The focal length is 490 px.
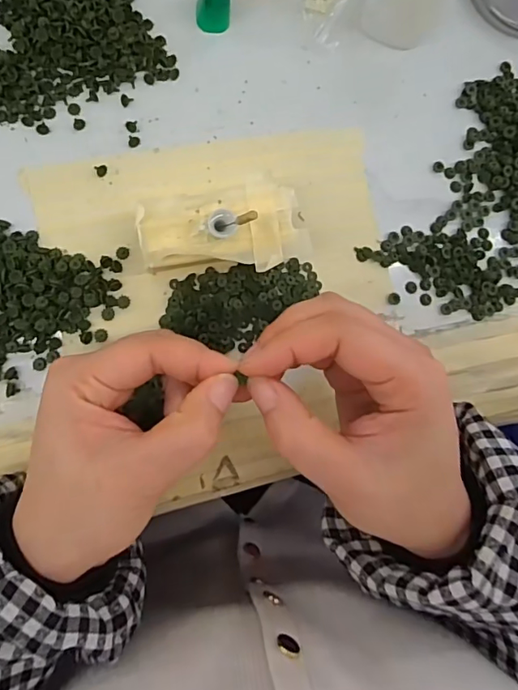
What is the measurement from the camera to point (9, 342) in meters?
0.255

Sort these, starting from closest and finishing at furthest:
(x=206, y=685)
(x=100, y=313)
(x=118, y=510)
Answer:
(x=118, y=510) → (x=206, y=685) → (x=100, y=313)

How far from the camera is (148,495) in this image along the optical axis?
0.205 m

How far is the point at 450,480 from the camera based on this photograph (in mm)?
225

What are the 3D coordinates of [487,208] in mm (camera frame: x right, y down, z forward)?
(140, -91, 308)

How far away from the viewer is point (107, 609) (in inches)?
8.95

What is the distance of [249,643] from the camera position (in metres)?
0.260

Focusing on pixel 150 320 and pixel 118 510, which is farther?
pixel 150 320

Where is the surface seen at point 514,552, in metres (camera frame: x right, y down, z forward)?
(0.105, 0.081, 0.243)

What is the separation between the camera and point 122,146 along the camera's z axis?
25.9 cm

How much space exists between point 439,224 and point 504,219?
43mm

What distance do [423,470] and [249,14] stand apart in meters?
0.262

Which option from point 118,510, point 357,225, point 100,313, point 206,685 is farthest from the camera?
point 357,225

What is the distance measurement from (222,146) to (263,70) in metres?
0.055

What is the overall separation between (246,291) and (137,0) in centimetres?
18.7

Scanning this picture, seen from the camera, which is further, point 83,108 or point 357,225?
point 357,225

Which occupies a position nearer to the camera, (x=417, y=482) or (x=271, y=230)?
(x=417, y=482)

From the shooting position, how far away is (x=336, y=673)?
252 mm

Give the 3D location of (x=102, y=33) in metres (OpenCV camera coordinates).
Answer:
(-0.088, -0.177, 0.236)

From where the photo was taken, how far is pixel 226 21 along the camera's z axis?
26.0 centimetres

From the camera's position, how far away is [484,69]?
30.3 centimetres

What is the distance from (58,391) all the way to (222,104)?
186 millimetres

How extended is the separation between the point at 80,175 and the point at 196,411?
0.153m
